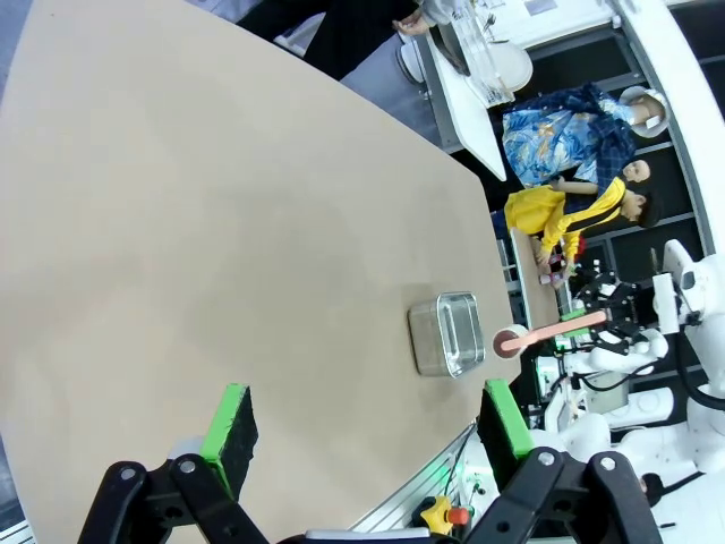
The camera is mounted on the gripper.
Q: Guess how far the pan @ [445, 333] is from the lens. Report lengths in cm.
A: The depth of the pan @ [445, 333] is 57.9 centimetres.
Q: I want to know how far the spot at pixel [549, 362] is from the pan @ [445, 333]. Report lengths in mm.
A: The Euclidean distance from the spot at pixel [549, 362] to the pan @ [445, 333] measures 1702 millimetres.
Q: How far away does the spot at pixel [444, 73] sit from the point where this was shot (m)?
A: The spot at pixel [444, 73] sits 1.246 metres from the camera.
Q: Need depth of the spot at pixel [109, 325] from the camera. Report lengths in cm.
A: Relative to the camera, the spot at pixel [109, 325] sits at a depth of 24.9 centimetres.
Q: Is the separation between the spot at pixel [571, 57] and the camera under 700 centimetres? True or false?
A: True.
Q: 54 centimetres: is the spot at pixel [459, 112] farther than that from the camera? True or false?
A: True.
